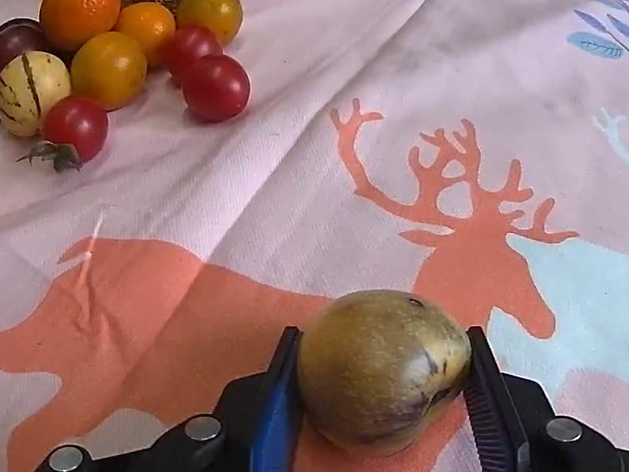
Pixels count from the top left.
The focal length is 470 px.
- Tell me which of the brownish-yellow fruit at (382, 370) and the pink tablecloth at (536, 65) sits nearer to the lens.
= brownish-yellow fruit
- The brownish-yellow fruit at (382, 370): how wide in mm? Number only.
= 40
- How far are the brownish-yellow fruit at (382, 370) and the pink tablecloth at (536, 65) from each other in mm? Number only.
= 211
